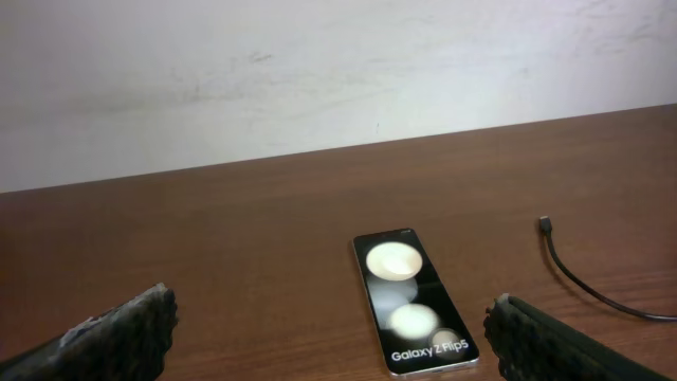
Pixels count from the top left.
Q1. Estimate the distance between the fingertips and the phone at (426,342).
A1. 8.0 inches.

